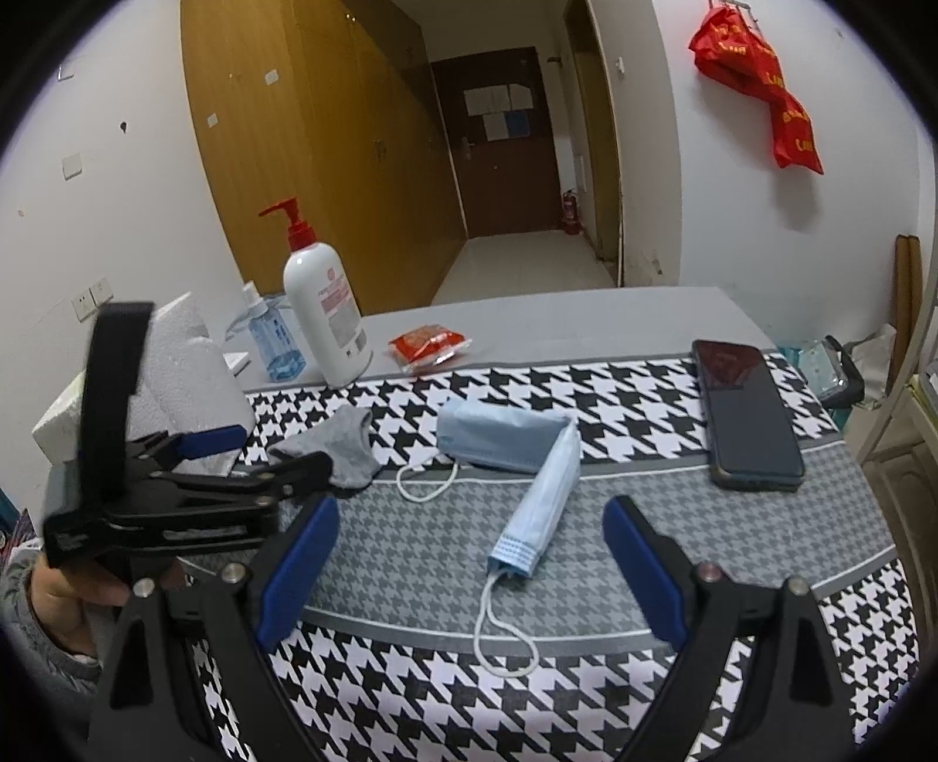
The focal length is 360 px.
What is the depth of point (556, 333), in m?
0.358
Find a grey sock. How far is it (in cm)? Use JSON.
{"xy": [340, 435], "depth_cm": 25.3}
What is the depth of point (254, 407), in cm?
36.9
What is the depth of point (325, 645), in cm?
15.6
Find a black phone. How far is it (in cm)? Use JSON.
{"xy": [754, 443], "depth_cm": 18.7}
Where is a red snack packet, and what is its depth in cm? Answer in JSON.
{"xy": [425, 347], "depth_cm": 33.5}
